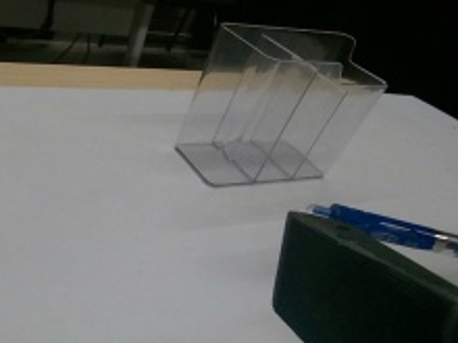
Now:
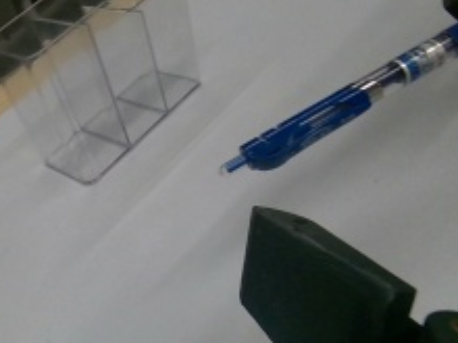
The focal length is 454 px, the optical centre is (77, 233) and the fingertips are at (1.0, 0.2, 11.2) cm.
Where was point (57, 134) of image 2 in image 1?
[201, 133]
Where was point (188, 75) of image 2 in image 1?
[317, 166]
